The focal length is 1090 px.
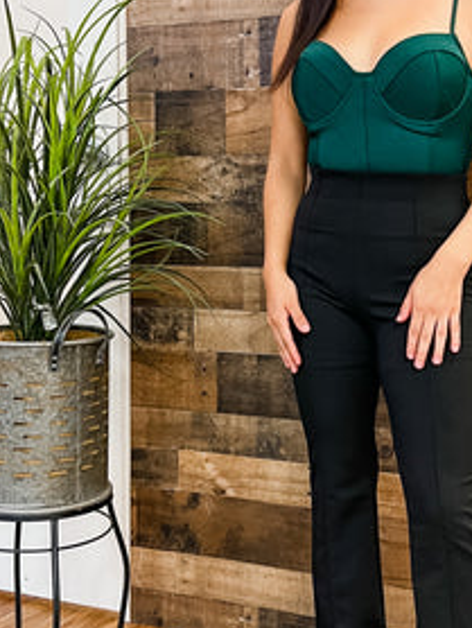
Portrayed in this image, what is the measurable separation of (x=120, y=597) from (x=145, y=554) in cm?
13

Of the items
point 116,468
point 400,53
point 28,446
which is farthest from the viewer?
point 116,468

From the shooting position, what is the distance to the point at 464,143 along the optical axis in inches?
69.3

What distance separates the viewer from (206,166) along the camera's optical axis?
92.9 inches

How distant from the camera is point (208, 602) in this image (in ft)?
8.05

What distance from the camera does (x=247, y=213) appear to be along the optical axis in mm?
2318

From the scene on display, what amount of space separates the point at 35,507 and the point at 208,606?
0.56 meters

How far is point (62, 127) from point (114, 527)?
0.83 metres

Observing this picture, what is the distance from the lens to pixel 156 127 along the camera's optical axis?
95.0 inches

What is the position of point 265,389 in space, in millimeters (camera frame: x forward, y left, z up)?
(2342, -64, -163)

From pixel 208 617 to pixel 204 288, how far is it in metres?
0.74

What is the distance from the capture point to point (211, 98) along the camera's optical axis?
234 cm

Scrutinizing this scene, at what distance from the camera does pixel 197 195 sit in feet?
7.80

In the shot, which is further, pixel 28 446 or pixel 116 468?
pixel 116 468

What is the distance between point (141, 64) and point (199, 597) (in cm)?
120

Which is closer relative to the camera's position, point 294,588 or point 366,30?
point 366,30

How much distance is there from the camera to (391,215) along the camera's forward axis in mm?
1727

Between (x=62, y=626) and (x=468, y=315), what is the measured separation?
1333 mm

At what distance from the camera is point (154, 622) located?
8.28 ft

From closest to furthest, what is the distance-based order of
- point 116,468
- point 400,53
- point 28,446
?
point 400,53 < point 28,446 < point 116,468

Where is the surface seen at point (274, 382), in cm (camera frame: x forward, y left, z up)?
(233, -8, -15)

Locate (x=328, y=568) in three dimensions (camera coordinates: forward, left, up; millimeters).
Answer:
(1866, -159, -436)

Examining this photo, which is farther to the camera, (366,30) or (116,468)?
(116,468)
